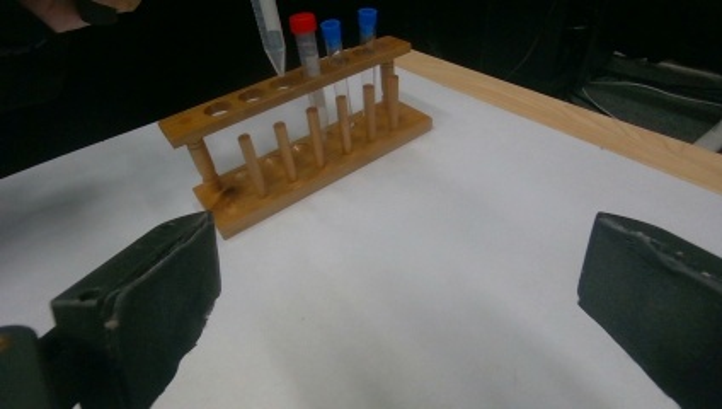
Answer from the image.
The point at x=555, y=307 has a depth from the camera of 236 millimeters.
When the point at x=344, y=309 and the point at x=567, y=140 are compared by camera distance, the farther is the point at x=567, y=140.
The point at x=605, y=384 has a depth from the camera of 200 millimeters.
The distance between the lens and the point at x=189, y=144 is 290 millimeters.
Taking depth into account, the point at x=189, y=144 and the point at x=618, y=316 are 293 millimeters apart.
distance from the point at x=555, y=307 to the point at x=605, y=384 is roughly 49 millimeters
